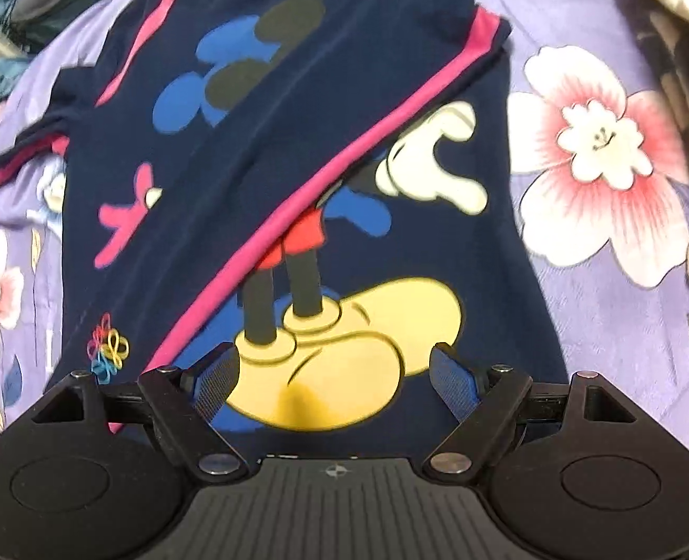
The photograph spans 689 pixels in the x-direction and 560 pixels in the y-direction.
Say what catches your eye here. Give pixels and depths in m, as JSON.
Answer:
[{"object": "purple flowered sheet", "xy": [596, 166], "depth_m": 0.183}, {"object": "navy sweatshirt", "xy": [270, 166], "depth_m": 0.239}]

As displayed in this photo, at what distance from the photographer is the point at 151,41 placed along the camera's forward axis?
0.305 metres

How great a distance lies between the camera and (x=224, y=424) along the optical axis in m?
0.216

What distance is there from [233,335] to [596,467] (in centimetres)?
20.6

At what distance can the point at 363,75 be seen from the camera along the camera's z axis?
236 millimetres

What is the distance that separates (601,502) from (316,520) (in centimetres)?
4.3

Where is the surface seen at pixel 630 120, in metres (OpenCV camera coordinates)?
(0.180, -0.095, 0.180)

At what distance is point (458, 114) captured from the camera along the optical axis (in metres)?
0.213

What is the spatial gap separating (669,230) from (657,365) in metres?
0.075

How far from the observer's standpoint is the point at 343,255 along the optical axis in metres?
0.214

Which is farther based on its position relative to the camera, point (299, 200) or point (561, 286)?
point (299, 200)

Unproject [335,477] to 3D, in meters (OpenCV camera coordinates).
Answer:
(-0.001, 0.031, 0.056)

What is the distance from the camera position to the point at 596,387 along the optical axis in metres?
0.079

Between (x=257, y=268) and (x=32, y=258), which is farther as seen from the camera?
(x=32, y=258)

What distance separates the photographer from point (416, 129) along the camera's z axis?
220mm

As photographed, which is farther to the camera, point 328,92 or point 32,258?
point 32,258

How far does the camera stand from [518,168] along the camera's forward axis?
0.644ft

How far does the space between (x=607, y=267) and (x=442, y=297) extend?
9.2cm
